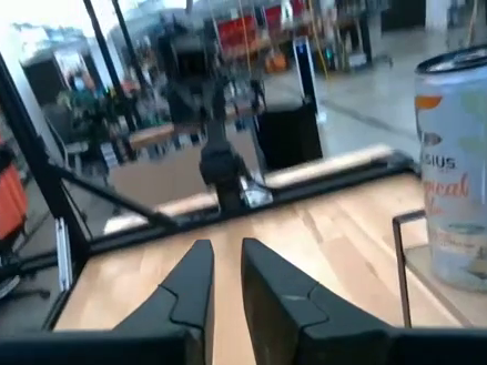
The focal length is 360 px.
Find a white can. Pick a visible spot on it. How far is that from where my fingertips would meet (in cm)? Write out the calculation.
Where the fingertips would meet: pixel (227, 261), depth ≈ 10.9 cm
White can: pixel (479, 166), depth ≈ 21.0 cm
Ahead = object depth - fingertip depth = 21.0 - 10.9 = 10.1 cm
Right of the fingertips ≈ 15.9 cm
Down from the fingertips ≈ -3.8 cm
Total distance = sqrt(ahead^2 + right^2 + down^2) = sqrt(10.1^2 + 15.9^2 + (-3.8)^2) = 19.2 cm
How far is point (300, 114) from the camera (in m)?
2.515
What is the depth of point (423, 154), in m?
0.238
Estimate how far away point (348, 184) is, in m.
0.766
